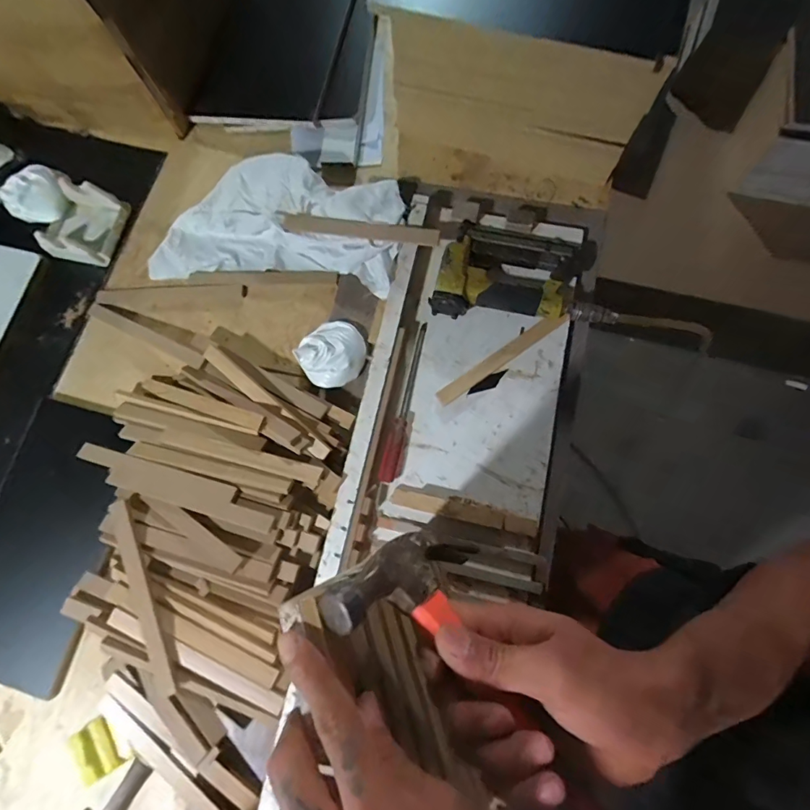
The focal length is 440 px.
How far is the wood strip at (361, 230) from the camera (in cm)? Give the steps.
Opposite edges: (281, 222), (439, 237)
Physical span: about 23.1 cm
Apparent span = sqrt((439 - 281)^2 + (237 - 222)^2) = 159 px
Depth = focal length * physical span / apparent span = 440 * 23.1 / 159 = 63.9 cm
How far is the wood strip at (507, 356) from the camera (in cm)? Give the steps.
Opposite edges: (439, 402), (565, 314)
Physical span: about 21.0 cm
Apparent span = sqrt((565 - 439)^2 + (402 - 314)^2) = 154 px
Depth = focal length * physical span / apparent span = 440 * 21.0 / 154 = 60.0 cm
